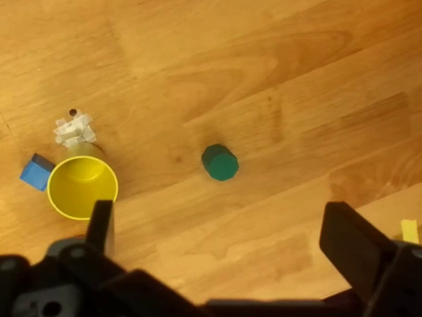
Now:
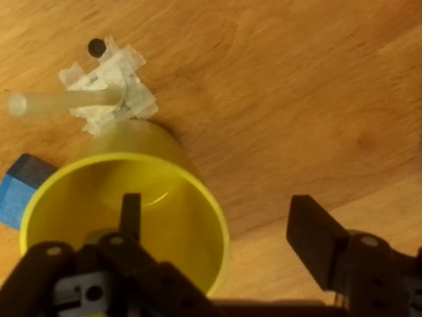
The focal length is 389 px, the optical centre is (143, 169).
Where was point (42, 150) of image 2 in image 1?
[43, 152]
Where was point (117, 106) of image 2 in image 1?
[79, 137]
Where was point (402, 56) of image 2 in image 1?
[191, 127]
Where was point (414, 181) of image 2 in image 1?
[199, 177]
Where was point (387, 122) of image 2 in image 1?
[187, 152]
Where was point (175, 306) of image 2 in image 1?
on the gripper
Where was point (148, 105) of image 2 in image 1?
[92, 137]
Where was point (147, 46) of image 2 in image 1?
[93, 114]
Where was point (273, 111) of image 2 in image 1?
[143, 144]
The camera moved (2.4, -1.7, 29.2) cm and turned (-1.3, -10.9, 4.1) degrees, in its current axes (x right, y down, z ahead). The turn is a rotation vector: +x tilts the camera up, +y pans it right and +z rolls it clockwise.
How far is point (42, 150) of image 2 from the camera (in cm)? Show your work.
Match in image 1: (43, 152)
Lens distortion: small
Corrected for the turn = (43, 152) rotated by (1.3, 10.9, -4.1) degrees = (118, 148)
Disparity in x = 118 - 42 = 76 px
Pixels from centre = 118 - 143 = -25 px
Depth = (focal length × move right - pixels from centre × move ahead) / disparity = (389 × 2.4 - (-25) × 29.2) / 76 = (933.6 - (-730)) / 76 = 1663.6 / 76 = 21.9 cm
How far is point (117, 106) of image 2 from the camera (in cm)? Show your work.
Match in image 1: (79, 137)
Lens distortion: small
Corrected for the turn = (79, 137) rotated by (1.3, 10.9, -4.1) degrees = (151, 131)
Disparity in x = 151 - 117 = 34 px
Pixels from centre = 151 - 143 = 8 px
Depth = (focal length × move right - pixels from centre × move ahead) / disparity = (389 × 2.4 - 8 × 29.2) / 34 = (933.6 - 233.6) / 34 = 700 / 34 = 20.6 cm
